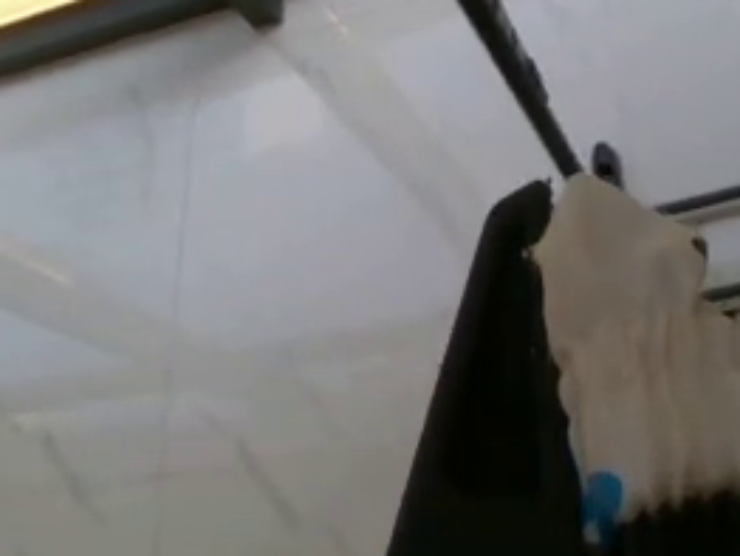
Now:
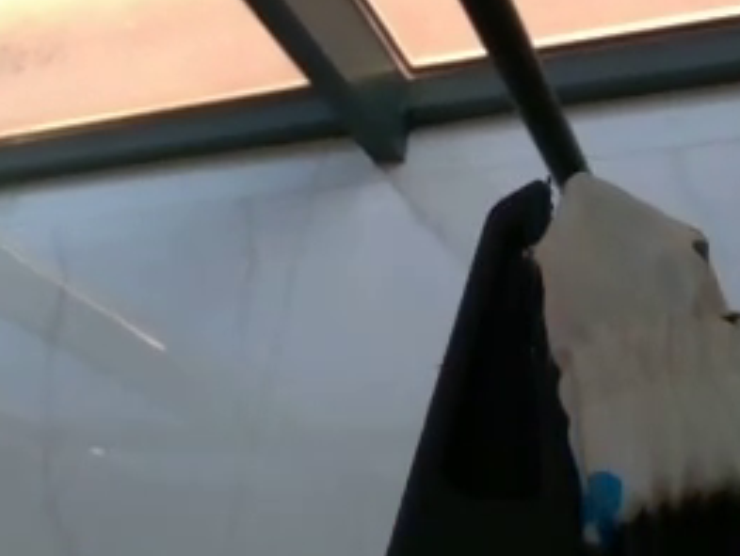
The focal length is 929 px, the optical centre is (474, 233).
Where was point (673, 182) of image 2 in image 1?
[535, 0]
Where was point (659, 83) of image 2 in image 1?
out of view
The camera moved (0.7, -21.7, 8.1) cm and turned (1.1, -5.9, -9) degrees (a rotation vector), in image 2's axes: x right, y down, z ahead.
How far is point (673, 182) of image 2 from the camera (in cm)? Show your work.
Match in image 1: (535, 0)
Lens distortion: small
Corrected for the turn = (535, 0) rotated by (-1.1, 5.9, 9) degrees = (666, 36)
Parallax in y = 36 - 182 = -146 px
Pixels from centre = 36 - 233 = -197 px
Depth = (focal length * move down - pixels from centre * move ahead) / parallax = (929 * (-21.7) - (-197) * 8.1) / (-146) = (-20159.3 - (-1595.7)) / (-146) = -18563.6 / (-146) = 127.1 cm
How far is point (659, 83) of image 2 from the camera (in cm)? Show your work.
Match in image 1: out of view, so can't triangulate
Depth ≈ 130.6 cm
